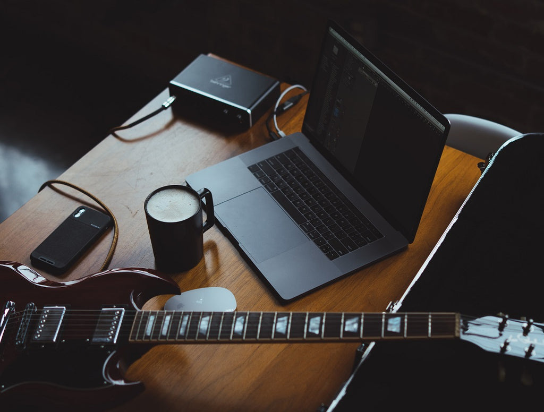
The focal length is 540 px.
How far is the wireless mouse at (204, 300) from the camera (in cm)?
94.0
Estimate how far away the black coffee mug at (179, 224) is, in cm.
95.6
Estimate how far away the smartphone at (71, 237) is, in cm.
103.7
